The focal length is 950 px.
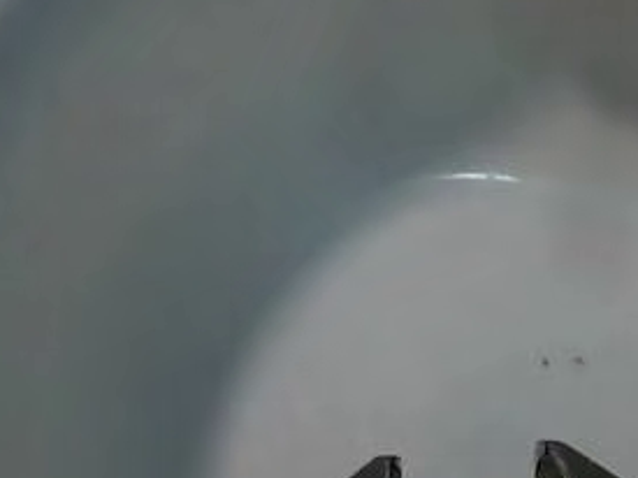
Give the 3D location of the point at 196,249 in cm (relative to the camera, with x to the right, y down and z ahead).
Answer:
(-1.8, 0.2, 14.2)

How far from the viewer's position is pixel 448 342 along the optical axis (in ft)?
0.472

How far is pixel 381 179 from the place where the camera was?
15.8cm

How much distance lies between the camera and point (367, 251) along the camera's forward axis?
0.153 meters

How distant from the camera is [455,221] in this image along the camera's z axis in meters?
0.156

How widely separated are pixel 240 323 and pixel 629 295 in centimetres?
6.1

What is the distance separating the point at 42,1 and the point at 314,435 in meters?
0.067

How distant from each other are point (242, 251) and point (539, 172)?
0.052m

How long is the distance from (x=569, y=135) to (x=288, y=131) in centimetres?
4.7

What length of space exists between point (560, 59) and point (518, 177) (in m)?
0.020

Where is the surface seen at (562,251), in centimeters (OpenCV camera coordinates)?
(4.0, 0.2, 15.2)

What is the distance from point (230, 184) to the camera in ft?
0.482

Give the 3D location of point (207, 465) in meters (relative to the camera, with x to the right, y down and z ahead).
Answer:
(-0.016, 0.032, 0.133)

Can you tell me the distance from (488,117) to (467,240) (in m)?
0.022

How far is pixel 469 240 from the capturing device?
0.154 meters

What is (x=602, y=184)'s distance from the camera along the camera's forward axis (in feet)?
0.513

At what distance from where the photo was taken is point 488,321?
146mm

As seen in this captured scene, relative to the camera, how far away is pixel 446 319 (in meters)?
0.146
